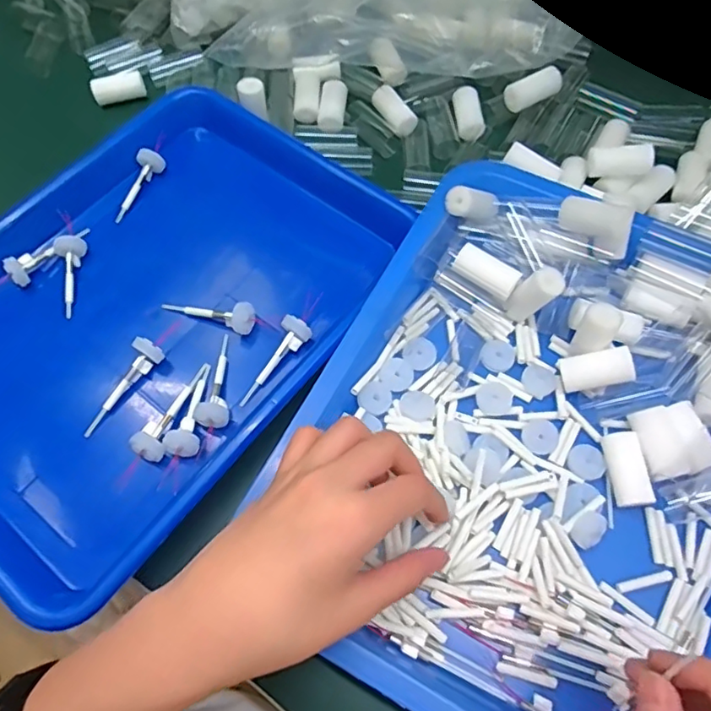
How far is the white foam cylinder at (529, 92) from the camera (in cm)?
44.7
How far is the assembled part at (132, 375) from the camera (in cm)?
35.5
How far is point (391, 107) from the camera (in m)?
0.453
